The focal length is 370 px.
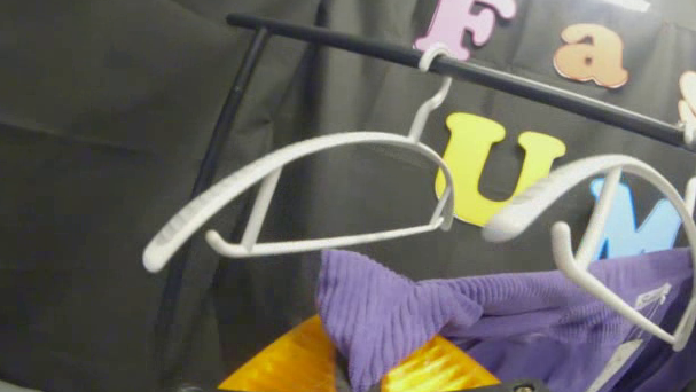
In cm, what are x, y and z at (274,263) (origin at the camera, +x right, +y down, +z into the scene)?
(-19.4, 21.1, 96.2)

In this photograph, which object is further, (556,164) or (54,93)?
(556,164)

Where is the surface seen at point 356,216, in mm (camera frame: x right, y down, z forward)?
(20, 60, 947)

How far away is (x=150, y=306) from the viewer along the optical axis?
84.7 centimetres

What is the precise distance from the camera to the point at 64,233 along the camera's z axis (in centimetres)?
60.6

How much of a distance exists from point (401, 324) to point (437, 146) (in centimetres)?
90.5

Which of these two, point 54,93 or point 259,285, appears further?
point 259,285

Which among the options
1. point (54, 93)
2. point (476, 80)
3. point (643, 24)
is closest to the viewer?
point (476, 80)

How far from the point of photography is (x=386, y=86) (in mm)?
1041

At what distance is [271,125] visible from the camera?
107.0cm

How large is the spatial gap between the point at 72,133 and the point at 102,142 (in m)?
0.077

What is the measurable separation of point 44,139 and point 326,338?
2.341 feet

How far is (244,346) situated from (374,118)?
83.8 centimetres

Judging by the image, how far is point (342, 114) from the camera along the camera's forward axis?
1029 mm

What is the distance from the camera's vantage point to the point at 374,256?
90.5 cm

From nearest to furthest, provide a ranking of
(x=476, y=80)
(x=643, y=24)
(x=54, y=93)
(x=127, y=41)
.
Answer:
(x=476, y=80) < (x=54, y=93) < (x=127, y=41) < (x=643, y=24)

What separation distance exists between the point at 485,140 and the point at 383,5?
2.090 feet

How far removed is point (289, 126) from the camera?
106.6 centimetres

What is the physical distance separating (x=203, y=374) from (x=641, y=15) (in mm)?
1945

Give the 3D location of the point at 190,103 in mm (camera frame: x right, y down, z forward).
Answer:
(-388, -241, 812)

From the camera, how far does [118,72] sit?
61.8 centimetres

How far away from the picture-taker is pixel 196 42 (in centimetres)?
76.2

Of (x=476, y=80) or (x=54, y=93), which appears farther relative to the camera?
(x=54, y=93)
